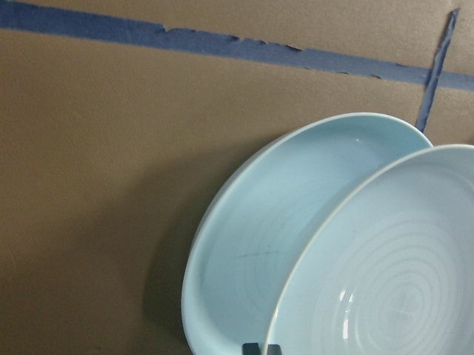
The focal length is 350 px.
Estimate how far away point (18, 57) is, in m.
0.129
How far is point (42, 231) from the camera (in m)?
0.153
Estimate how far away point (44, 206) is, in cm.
15.0
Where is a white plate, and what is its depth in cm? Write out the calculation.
Pixel: (259, 223)
Opposite edges: (185, 331), (371, 114)
Span in the image = √((371 - 185)² + (331 - 114)²) = 286 px
Physical span ≈ 15.8 cm
Depth = focal length × physical span / span in the image = 350 × 15.8 / 286 = 19.3 cm
